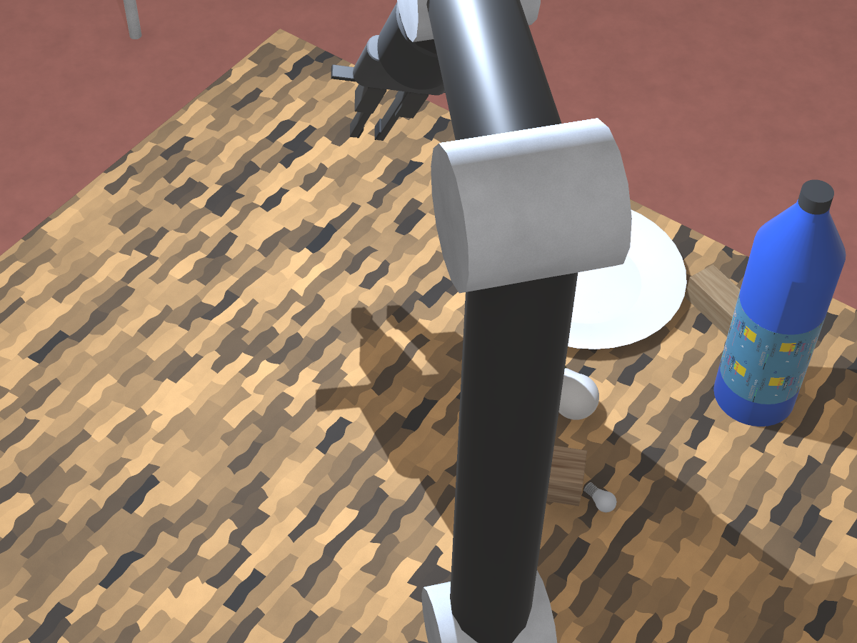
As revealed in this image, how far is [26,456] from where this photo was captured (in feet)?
4.960

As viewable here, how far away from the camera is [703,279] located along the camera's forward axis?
1.638 m

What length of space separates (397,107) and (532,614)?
0.476 m

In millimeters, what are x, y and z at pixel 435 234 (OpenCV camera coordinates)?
(8, -103, 1725)

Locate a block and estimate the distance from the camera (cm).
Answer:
(566, 476), 145.7 cm

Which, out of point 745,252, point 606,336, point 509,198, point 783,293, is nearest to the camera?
point 509,198

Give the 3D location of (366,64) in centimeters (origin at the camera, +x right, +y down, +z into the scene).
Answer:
(-5.3, -22.0, 124.6)

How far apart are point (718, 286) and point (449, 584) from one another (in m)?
0.576

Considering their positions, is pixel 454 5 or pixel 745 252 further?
pixel 745 252

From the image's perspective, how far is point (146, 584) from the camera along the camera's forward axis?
55.84 inches

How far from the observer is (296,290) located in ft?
5.463

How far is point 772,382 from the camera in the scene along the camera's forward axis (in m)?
1.493

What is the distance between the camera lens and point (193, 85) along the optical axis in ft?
10.834

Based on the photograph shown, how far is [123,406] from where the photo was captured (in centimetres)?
155.5

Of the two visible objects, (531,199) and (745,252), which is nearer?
(531,199)

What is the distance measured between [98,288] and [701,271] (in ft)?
2.260

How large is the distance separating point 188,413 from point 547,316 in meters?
0.760

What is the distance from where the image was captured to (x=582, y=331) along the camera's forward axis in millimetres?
1621
